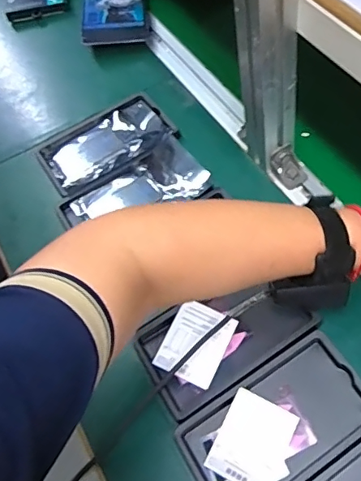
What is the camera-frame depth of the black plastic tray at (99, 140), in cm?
61.8
